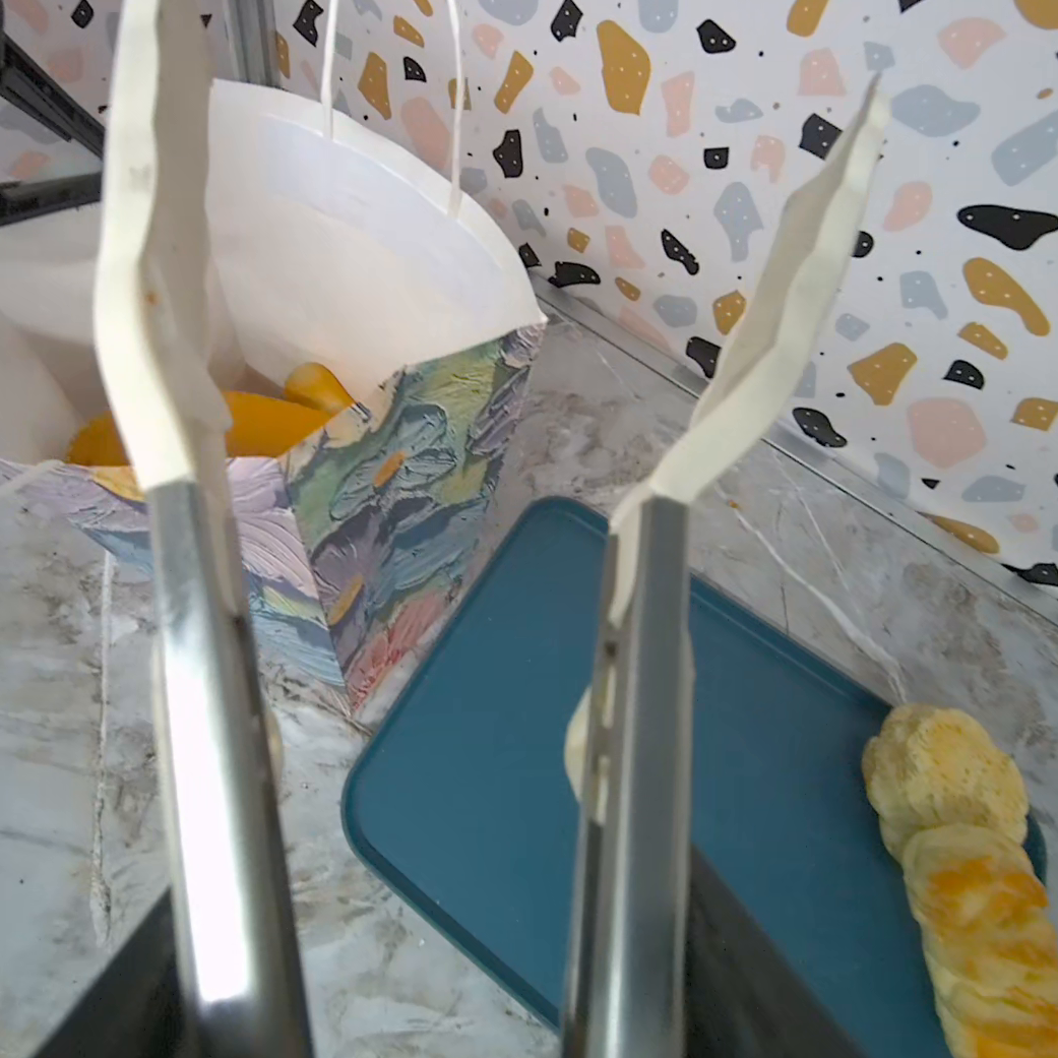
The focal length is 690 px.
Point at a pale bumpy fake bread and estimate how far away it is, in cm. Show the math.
Pixel: (939, 773)
Opposite edges: (866, 785), (1015, 766)
Apparent size = √((1015 − 866)² + (785 − 766)²) = 150 px
Physical size ≈ 8.9 cm
Distance from the camera = focal length × physical size / apparent size = 690 × 8.9 / 150 = 40.9 cm
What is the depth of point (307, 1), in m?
0.633
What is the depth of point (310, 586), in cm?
28.2
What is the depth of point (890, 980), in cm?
38.7
